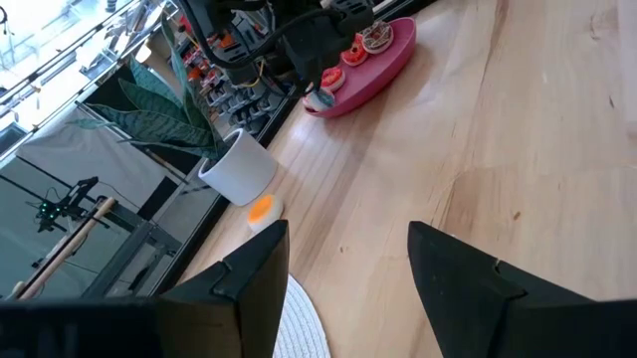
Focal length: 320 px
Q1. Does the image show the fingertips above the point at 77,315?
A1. yes

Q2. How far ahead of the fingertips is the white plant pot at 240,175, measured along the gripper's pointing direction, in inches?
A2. 12.9

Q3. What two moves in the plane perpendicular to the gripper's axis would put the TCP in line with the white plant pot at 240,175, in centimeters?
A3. left by 12.4, then down by 8.9

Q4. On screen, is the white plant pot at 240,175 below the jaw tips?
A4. no

